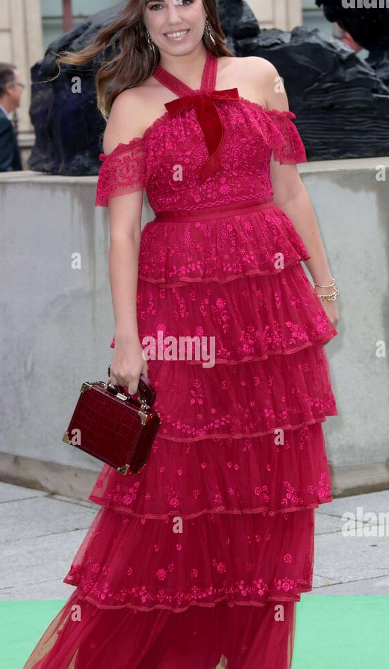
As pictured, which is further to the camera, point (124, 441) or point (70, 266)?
point (70, 266)

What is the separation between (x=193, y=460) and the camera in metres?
3.57

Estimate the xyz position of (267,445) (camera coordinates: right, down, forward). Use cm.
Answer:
(18, 28, 359)

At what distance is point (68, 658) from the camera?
358 cm

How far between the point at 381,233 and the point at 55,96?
6.12ft

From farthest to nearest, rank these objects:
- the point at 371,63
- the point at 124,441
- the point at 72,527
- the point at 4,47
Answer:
the point at 4,47, the point at 371,63, the point at 72,527, the point at 124,441

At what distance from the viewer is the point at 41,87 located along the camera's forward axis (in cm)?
753

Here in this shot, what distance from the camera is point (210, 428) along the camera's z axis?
11.7ft

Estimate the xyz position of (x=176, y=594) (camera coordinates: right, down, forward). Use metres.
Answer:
(-0.05, 0.65, 3.57)

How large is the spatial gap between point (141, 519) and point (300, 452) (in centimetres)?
44

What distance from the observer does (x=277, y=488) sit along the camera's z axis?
3588mm

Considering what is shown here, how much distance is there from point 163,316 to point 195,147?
421 millimetres

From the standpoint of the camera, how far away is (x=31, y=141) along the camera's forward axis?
1970 cm

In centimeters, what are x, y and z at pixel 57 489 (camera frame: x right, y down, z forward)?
(-65, 73, 679)

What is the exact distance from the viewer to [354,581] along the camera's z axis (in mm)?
5152

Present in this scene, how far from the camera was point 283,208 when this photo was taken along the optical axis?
3.76 meters

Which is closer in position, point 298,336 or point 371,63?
point 298,336

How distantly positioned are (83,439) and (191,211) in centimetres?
62

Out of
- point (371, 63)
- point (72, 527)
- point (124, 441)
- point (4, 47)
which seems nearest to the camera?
point (124, 441)

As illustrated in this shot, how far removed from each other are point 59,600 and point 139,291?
1.77 metres

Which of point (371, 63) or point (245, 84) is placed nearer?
point (245, 84)

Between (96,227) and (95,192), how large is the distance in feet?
0.54

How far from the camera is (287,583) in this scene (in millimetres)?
3590
